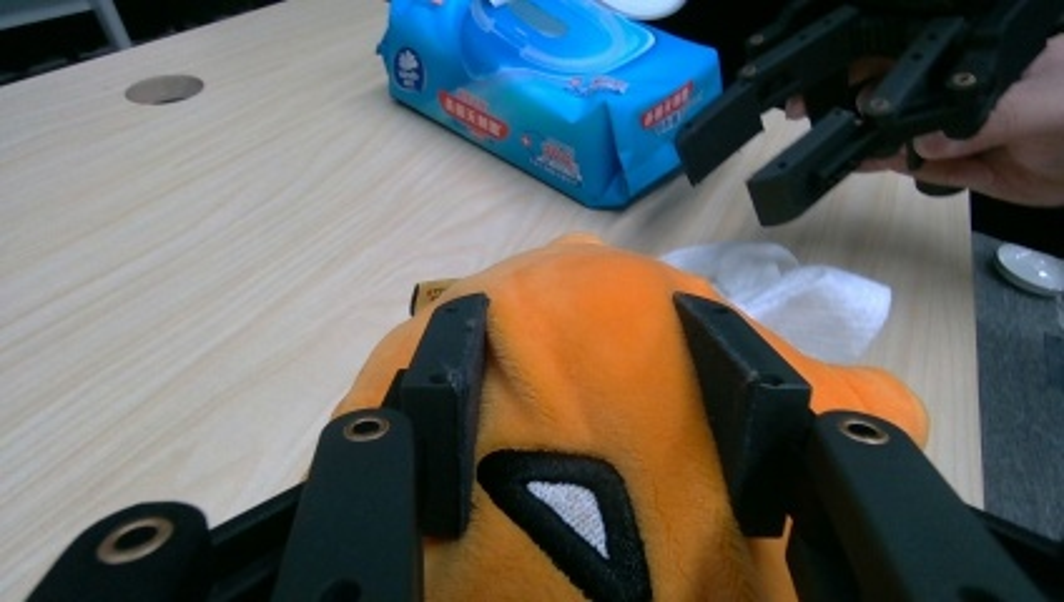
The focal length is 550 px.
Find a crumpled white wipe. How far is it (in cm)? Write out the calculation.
Location: (804, 294)
Opposite edges: (671, 254), (878, 331)
Size in pixels = √((878 - 671)² + (331 - 254)²) = 221 px
Real size ≈ 9.4 cm
Distance from the camera = focal length · real size / size in pixels = 550 · 9.4 / 221 = 23.4 cm
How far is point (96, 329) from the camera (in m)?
0.230
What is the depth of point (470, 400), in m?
0.080
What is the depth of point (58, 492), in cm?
18.1
